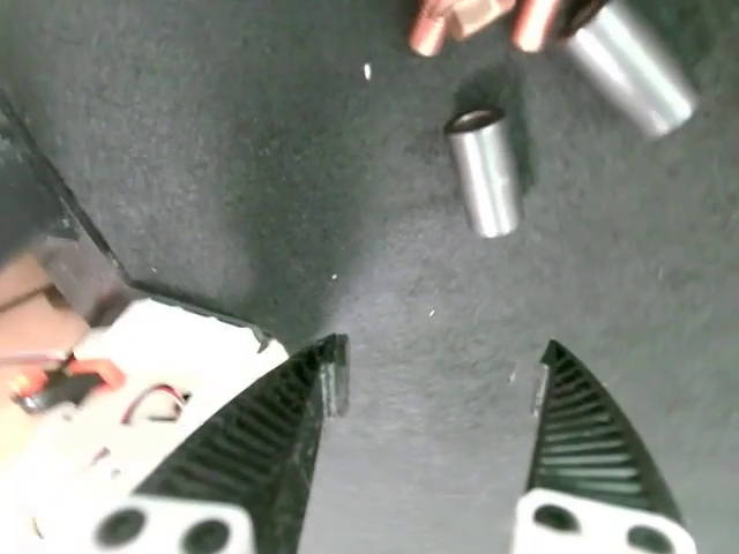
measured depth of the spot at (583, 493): 8.0 cm
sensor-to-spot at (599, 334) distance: 19.3 cm
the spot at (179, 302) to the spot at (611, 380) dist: 18.2 cm
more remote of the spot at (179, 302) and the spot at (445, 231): the spot at (179, 302)
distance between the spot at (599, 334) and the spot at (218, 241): 14.8 cm
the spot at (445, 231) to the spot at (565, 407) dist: 8.9 cm
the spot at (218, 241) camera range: 20.2 cm
